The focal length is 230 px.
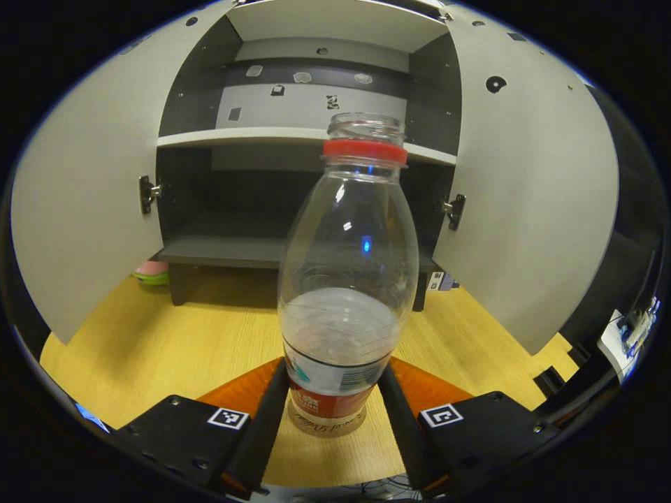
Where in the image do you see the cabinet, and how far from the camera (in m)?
[304, 136], 0.246 m

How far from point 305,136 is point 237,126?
355mm

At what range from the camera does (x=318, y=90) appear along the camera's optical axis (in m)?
0.43

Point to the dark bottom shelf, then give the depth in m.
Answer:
(220, 250), 0.300 m

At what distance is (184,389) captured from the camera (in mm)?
181

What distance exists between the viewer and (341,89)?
1.433 feet

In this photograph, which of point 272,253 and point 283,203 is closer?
point 272,253

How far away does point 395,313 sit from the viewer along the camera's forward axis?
0.08 meters

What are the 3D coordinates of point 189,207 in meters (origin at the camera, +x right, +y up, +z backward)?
(-0.302, 0.105, -0.386)

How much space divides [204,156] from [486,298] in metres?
0.61

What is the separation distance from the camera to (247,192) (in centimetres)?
49.8

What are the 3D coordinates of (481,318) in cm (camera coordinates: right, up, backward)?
(30.8, -15.8, -37.6)

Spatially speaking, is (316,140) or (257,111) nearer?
(316,140)

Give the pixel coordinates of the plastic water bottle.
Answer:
[346, 279]

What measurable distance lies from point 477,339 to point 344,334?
37.8 centimetres

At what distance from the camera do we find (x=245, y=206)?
1.676 feet

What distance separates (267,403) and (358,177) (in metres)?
0.12

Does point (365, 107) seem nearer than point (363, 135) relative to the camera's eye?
No

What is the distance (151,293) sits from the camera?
33.0cm

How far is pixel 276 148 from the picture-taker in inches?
18.18
